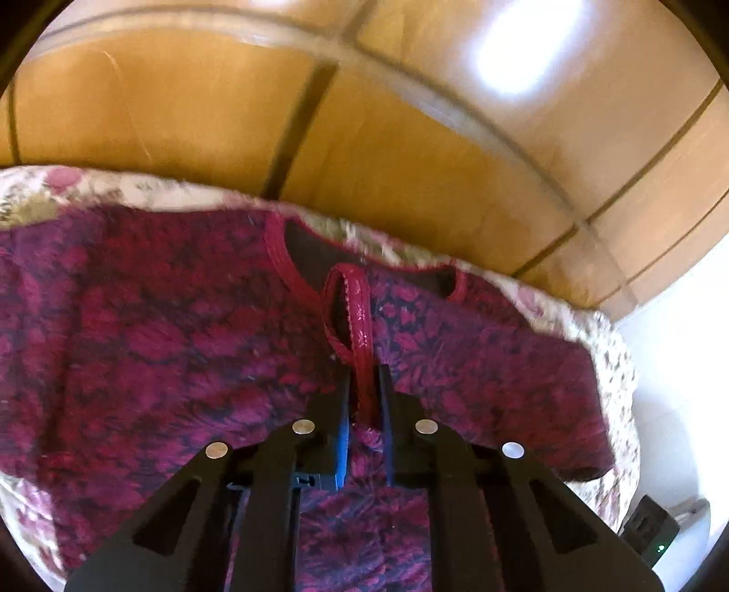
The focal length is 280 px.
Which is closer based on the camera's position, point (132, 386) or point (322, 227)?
point (132, 386)

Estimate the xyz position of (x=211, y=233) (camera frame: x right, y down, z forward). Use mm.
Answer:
(-90, -39, 144)

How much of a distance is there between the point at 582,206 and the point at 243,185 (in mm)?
402

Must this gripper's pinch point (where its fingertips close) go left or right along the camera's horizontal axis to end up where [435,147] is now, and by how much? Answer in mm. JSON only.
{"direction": "right", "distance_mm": 66}

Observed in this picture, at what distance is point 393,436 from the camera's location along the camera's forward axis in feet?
0.251

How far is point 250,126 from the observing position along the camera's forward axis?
0.629ft

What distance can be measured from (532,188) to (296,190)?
256 mm

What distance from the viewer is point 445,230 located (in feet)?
1.022

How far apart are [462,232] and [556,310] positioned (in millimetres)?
254

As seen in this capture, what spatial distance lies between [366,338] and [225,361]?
0.068 metres

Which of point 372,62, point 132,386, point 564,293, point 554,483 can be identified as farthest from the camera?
point 564,293

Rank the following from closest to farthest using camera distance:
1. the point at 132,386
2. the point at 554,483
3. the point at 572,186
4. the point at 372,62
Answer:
1. the point at 554,483
2. the point at 132,386
3. the point at 372,62
4. the point at 572,186

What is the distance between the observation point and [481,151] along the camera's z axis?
8.79 inches

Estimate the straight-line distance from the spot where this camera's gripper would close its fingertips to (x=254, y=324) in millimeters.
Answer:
60

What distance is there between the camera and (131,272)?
4.24 inches

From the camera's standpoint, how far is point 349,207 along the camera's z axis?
0.914 feet

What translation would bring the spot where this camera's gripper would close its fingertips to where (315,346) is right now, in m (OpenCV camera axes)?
(-0.026, -0.010, 0.015)

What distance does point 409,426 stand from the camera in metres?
0.081

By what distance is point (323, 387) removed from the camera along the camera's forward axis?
134 millimetres

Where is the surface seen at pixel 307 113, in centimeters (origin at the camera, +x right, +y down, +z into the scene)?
(-4.7, -15.5, 19.1)

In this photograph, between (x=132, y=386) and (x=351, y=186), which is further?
(x=351, y=186)

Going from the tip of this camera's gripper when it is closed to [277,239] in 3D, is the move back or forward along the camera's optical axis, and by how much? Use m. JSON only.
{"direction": "forward", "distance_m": 0.032}

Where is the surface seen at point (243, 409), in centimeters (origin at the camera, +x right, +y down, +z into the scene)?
(-5.6, 5.0, 11.3)

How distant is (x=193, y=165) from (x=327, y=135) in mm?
133

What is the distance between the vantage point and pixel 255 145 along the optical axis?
8.21 inches

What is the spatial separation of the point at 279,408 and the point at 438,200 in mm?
250

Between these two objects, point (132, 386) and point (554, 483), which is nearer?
point (554, 483)
